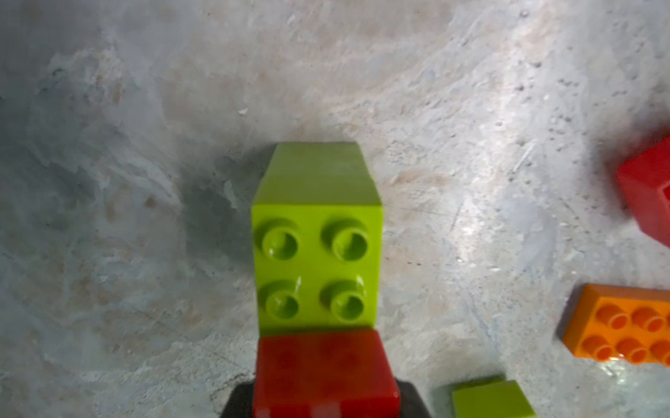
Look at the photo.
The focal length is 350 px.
**Which is farther away in this picture, the surface at (481,24) or the surface at (331,357)?**
the surface at (481,24)

**Depth reading at the surface at (169,200)?**
roughly 14.0 cm

**Can you tell how far the surface at (194,406) is from the camera?**
roughly 18.7 cm

